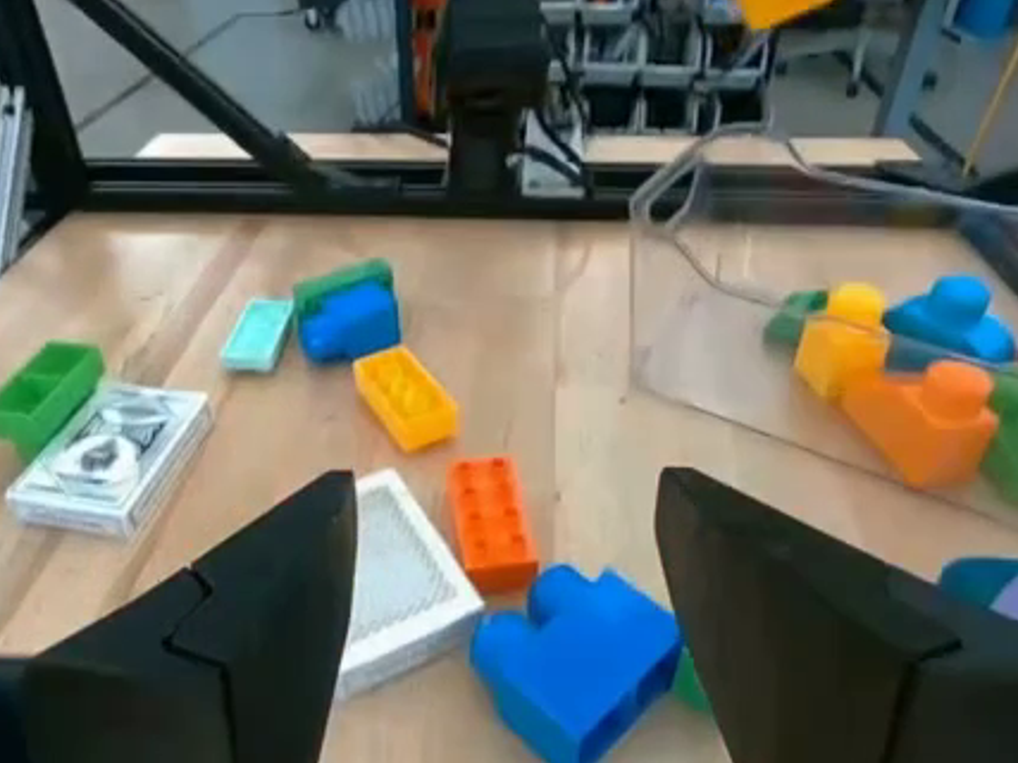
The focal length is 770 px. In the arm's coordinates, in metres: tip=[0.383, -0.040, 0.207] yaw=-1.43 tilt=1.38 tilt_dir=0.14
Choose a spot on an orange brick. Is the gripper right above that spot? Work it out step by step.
Orange brick: pixel (492, 537)
Going straight down, the gripper lands: below the image
Gap right in the image ≈ 0.013 m
Gap up in the image ≈ 0.163 m
Image right, in the arm's axes = (cos(yaw), sin(yaw)) = (cos(-1.43), sin(-1.43)) = (0.140, -0.990)
Image up, in the arm's axes = (-sin(yaw), cos(yaw)) = (0.990, 0.140)
Move = gap right × image right + gap up × image up = 0.013 × (0.140, -0.990) + 0.163 × (0.990, 0.140) = (0.163, 0.010) m
Goal = tip + move = (0.383, -0.040) + (0.163, 0.010) = (0.546, -0.030) m
Distance to move = √(0.163² + 0.010²) = 0.163 m
Lined up (within 0.02 m)? 0.163 ≥ 0.02, so no
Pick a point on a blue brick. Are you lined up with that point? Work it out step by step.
Blue brick: pixel (573, 661)
Going straight down, the gripper lands: below the image
Gap right in the image ≈ 0.038 m
Gap up in the image ≈ 0.094 m
Image right, in the arm's axes = (cos(yaw), sin(yaw)) = (cos(-1.43), sin(-1.43)) = (0.140, -0.990)
Image up, in the arm's axes = (-sin(yaw), cos(yaw)) = (0.990, 0.140)
Move = gap right × image right + gap up × image up = 0.038 × (0.140, -0.990) + 0.094 × (0.990, 0.140) = (0.098, -0.024) m
Goal = tip + move = (0.383, -0.040) + (0.098, -0.024) = (0.481, -0.064) m
Distance to move = √(0.098² + (-0.024)²) = 0.101 m
Lined up (within 0.02 m)? 0.101 ≥ 0.02, so no
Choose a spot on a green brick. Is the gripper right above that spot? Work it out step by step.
Green brick: pixel (32, 406)
Going straight down, the gripper lands: below the image
Gap right in the image ≈ -0.231 m
Gap up in the image ≈ 0.258 m
Image right, in the arm's axes = (cos(yaw), sin(yaw)) = (cos(-1.43), sin(-1.43)) = (0.140, -0.990)
Image up, in the arm's axes = (-sin(yaw), cos(yaw)) = (0.990, 0.140)
Move = gap right × image right + gap up × image up = -0.231 × (0.140, -0.990) + 0.258 × (0.990, 0.140) = (0.223, 0.265) m
Goal = tip + move = (0.383, -0.040) + (0.223, 0.265) = (0.606, 0.225) m
Distance to move = √(0.223² + 0.265²) = 0.346 m
Lined up (within 0.02 m)? 0.346 ≥ 0.02, so no
